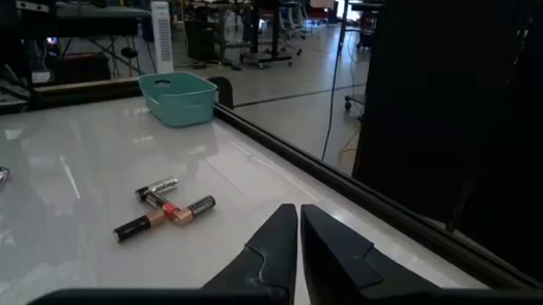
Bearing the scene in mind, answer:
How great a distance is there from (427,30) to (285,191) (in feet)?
4.371

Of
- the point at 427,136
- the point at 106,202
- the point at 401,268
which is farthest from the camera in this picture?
the point at 427,136

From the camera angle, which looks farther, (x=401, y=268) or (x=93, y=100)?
(x=93, y=100)

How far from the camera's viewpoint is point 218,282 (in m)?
0.058

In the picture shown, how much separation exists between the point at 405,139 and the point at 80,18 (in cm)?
137.6

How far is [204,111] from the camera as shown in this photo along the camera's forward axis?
572mm

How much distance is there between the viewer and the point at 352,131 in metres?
2.760

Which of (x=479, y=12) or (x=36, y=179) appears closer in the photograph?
(x=36, y=179)

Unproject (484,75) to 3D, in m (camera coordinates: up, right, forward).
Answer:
(0.311, 0.863, 1.385)

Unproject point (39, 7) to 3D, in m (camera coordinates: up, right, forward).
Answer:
(0.217, -0.346, 0.496)

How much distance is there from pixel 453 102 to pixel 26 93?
1.503m

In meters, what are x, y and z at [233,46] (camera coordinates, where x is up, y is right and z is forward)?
(1.442, -0.515, 4.585)

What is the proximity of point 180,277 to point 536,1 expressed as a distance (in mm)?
1536

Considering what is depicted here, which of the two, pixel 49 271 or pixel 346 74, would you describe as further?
pixel 346 74

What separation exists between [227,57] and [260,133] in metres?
4.547

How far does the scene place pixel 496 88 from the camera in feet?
4.529

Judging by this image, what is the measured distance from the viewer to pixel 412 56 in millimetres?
1479

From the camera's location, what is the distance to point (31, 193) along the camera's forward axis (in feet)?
1.218

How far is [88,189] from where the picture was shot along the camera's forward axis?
38.3cm

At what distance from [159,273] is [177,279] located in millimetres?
18

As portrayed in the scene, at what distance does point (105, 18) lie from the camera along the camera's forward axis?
3.136 ft

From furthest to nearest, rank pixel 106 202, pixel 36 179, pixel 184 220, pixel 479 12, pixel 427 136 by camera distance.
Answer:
pixel 427 136 > pixel 479 12 > pixel 36 179 > pixel 106 202 > pixel 184 220

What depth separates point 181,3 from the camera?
14.498 ft
